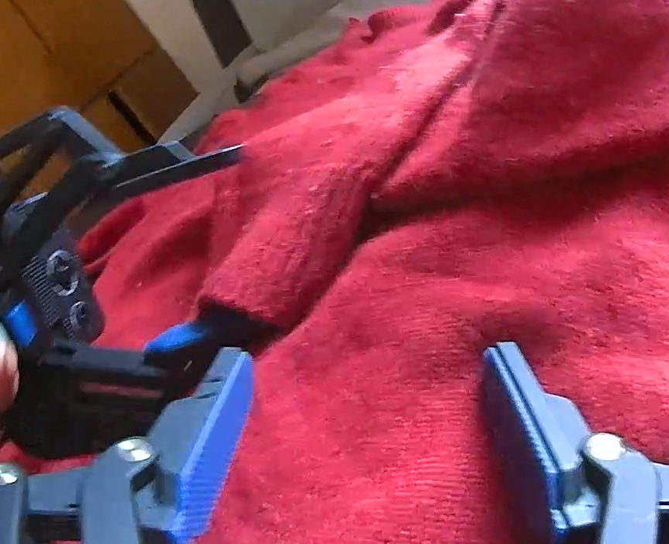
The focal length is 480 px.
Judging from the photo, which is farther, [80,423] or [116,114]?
[116,114]

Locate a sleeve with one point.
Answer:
[289,226]

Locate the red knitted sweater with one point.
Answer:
(599, 265)

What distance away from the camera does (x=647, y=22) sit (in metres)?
0.12

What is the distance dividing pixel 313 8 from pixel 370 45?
27.84 inches

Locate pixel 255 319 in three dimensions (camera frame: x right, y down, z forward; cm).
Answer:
(-3.0, 1.8, 18.1)

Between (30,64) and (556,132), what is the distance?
1.42 meters

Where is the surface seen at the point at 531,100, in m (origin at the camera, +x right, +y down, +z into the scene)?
(0.072, -0.062, 0.156)

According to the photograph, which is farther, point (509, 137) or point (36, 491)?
point (509, 137)

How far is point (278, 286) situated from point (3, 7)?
143.7 cm

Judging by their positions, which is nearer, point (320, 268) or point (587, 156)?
point (587, 156)

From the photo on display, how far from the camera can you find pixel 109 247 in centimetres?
45.4

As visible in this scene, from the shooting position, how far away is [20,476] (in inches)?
2.80

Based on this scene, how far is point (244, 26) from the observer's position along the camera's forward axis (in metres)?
1.12

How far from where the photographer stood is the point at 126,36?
1341mm

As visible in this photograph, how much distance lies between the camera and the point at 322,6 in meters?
0.95

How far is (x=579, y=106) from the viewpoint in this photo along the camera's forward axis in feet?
0.48

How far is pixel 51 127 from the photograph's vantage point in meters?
0.13
